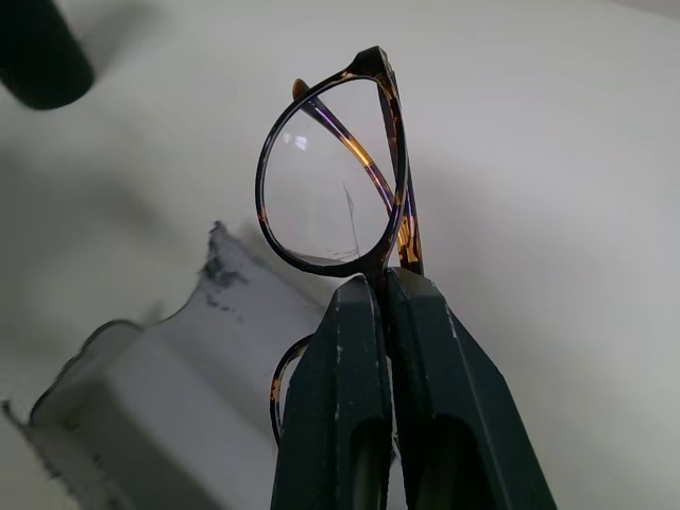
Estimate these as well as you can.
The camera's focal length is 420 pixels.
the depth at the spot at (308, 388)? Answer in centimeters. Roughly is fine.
approx. 6 centimeters
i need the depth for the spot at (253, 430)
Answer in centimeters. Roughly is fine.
approx. 20 centimeters
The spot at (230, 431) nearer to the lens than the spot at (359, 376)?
no
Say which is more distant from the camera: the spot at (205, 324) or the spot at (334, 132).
the spot at (205, 324)
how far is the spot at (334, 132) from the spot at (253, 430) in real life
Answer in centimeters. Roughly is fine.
approx. 14 centimeters
